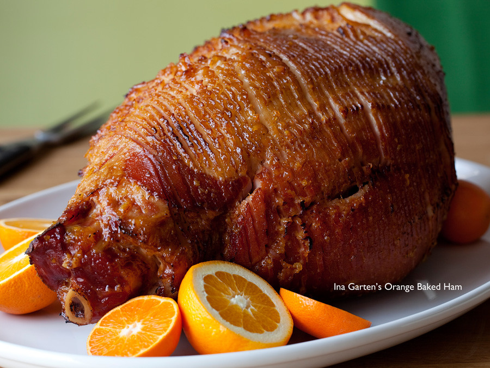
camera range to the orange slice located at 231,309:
18.7 in
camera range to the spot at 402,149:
22.1 in
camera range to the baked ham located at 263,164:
20.4 in
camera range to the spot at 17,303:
20.8 in
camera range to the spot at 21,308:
20.9 in
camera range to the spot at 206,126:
20.3 in
